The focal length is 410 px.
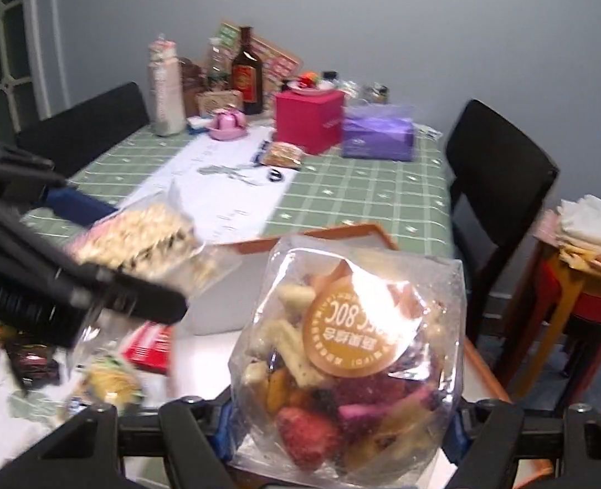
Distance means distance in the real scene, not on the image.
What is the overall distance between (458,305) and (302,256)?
0.162 feet

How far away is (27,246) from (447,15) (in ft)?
3.459

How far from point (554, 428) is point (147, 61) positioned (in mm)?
1332

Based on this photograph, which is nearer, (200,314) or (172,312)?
(172,312)

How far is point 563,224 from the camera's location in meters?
0.847

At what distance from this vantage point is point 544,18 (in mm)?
805

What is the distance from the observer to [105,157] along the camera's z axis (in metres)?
0.920

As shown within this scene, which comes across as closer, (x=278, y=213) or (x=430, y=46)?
(x=278, y=213)

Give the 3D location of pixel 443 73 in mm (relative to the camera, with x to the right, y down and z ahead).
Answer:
(358, -452, 967)

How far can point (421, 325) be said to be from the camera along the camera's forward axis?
10.8cm

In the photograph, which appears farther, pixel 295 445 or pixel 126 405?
pixel 126 405

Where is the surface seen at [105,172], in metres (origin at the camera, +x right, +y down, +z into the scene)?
(-0.439, -0.168, 0.851)

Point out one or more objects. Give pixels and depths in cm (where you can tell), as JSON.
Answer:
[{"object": "puffed snack bag", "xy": [149, 242], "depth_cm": 20.0}, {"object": "red stool", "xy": [587, 309], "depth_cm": 83.7}, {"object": "box", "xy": [216, 298]}]

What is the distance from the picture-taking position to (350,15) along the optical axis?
945 mm

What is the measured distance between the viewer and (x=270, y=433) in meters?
0.104

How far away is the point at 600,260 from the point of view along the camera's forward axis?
2.474 feet

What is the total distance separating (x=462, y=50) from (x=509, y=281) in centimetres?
74.2

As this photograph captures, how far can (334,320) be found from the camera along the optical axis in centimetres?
11.1
